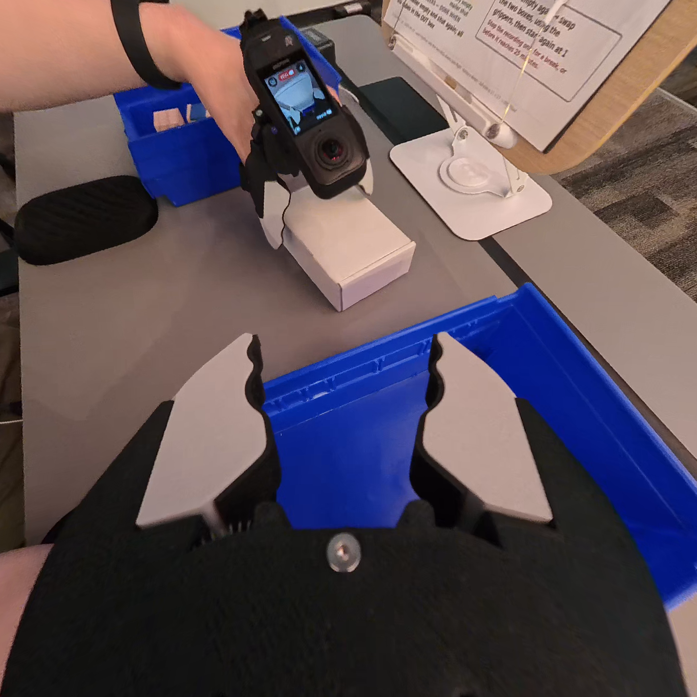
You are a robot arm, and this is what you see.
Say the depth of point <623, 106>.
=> 21.6 centimetres
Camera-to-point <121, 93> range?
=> 44.9 centimetres
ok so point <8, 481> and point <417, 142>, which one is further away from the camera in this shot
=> point <417, 142>
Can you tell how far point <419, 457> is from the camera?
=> 7.2 centimetres
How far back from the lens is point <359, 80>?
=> 57.1 centimetres
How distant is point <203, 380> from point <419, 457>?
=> 7.1 centimetres
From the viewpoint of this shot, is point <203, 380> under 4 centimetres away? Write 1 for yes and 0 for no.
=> 0
